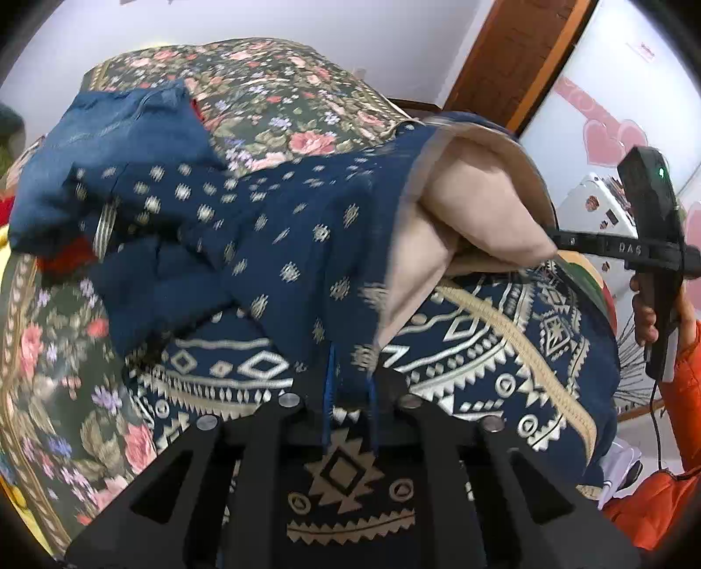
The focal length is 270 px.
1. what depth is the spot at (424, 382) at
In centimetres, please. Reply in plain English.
Around 11.1 cm.
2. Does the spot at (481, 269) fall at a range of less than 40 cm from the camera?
Yes
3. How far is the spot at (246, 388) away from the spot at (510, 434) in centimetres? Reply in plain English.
Best guess: 11.4 cm.
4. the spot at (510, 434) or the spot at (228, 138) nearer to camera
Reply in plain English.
The spot at (510, 434) is nearer the lens.
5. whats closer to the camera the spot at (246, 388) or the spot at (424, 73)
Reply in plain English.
the spot at (246, 388)
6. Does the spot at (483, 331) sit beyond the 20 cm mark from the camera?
No
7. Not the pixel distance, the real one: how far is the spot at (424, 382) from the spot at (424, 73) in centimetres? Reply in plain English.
Best guess: 223.9 cm.
